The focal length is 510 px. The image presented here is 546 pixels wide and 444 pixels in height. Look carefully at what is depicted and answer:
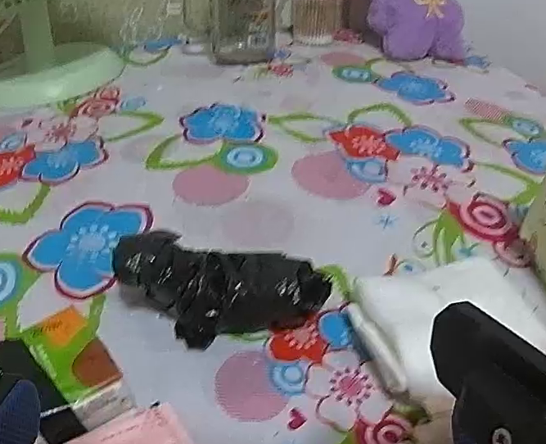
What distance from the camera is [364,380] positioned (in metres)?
0.222

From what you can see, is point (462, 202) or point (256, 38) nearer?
point (462, 202)

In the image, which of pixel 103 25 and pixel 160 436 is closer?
pixel 160 436

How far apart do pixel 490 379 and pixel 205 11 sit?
0.655 meters

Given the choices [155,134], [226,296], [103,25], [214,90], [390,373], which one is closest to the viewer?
[390,373]

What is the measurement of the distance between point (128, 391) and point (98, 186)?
0.193 meters

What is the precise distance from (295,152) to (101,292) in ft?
0.632

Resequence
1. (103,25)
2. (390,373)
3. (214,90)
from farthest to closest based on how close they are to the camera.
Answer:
(103,25), (214,90), (390,373)

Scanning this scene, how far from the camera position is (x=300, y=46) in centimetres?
62.8

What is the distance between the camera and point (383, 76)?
0.543 meters

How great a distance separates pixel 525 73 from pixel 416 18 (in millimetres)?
388

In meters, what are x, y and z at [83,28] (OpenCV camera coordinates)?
(-0.255, -0.266, 0.618)

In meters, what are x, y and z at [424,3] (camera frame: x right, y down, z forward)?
(0.191, -0.272, 0.569)

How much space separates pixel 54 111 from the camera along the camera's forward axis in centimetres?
46.7

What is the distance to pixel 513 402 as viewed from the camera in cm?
7.1

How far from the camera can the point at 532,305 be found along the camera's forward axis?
0.259 m

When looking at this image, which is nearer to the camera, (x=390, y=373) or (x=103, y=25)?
(x=390, y=373)

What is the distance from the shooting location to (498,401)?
0.072m

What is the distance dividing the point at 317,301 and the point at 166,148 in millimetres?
214

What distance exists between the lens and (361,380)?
222 millimetres

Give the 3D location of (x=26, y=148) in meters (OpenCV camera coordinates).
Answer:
(-0.215, -0.066, 0.403)

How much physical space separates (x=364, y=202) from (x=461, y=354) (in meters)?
0.248

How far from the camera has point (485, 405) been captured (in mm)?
75
